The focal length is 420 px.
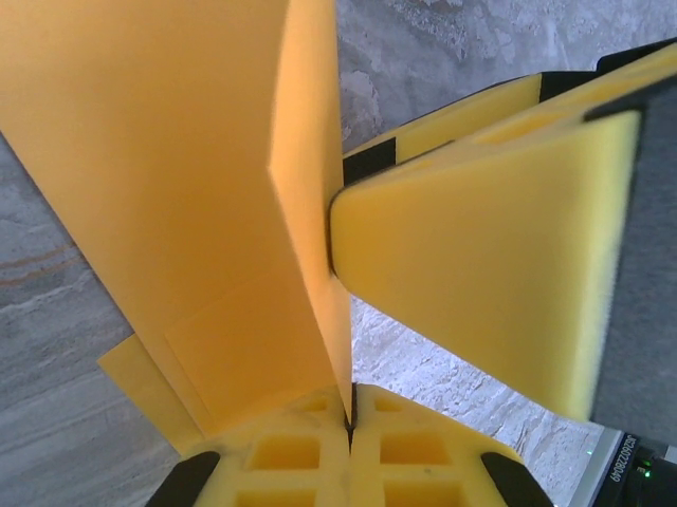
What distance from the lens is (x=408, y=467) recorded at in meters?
0.058

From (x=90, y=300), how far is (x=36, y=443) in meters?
0.026

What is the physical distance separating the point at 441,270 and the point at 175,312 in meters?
0.058

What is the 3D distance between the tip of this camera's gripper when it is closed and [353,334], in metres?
0.031

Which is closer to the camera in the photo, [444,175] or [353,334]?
[444,175]

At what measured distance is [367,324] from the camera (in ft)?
0.412

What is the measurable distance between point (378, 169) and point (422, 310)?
1.97 inches

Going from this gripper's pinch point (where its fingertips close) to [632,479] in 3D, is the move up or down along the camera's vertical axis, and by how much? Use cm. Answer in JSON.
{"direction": "down", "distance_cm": 12.1}

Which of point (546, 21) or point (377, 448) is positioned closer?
point (377, 448)

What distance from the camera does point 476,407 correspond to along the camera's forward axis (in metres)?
0.169

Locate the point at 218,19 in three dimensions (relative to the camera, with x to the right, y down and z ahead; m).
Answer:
(-0.027, -0.050, 0.088)

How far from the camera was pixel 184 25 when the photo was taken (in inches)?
3.29

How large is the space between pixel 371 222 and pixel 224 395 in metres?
0.059

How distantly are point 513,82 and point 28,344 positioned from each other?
0.118m

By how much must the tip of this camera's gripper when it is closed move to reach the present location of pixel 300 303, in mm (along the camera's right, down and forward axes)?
(-12, -23, 10)

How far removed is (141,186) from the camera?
8.0 centimetres

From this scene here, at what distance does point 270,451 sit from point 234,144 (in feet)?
0.204

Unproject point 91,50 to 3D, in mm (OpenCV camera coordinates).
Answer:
(-45, -37, 74)

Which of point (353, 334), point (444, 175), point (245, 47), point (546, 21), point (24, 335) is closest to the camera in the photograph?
point (444, 175)

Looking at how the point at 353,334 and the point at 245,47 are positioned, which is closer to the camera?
the point at 245,47

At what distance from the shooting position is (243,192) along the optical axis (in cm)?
9.3

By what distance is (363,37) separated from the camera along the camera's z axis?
4.72 inches

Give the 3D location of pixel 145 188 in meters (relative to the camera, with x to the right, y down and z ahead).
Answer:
(-0.039, -0.013, 0.080)

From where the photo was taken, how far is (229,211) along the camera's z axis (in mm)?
91

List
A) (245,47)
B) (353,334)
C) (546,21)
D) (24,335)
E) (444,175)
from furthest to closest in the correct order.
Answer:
1. (546,21)
2. (353,334)
3. (245,47)
4. (24,335)
5. (444,175)

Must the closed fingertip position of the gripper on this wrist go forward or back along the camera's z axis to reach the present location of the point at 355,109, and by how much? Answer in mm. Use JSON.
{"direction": "forward", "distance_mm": 26}

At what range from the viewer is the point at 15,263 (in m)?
0.070
